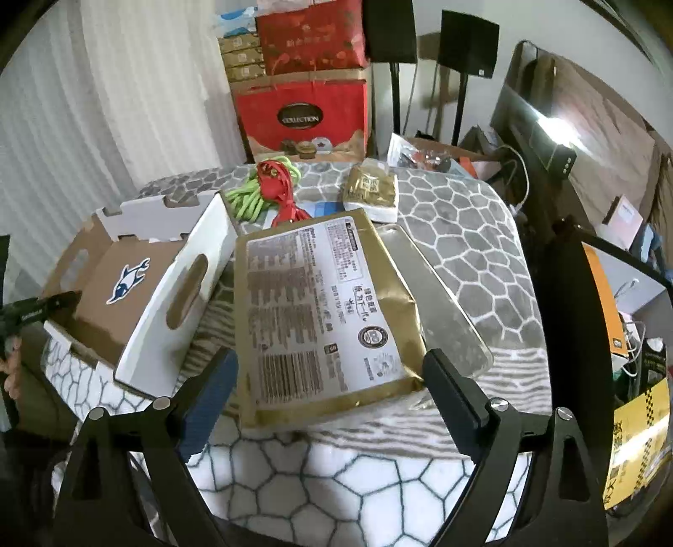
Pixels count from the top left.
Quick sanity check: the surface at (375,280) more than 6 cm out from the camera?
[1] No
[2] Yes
2

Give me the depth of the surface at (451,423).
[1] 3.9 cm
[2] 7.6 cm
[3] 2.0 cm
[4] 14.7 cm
2

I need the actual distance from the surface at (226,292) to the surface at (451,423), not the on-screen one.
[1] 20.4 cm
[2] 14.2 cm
1

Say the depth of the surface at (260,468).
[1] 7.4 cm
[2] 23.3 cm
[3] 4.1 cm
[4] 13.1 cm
4

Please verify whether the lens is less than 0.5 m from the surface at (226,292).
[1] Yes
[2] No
1

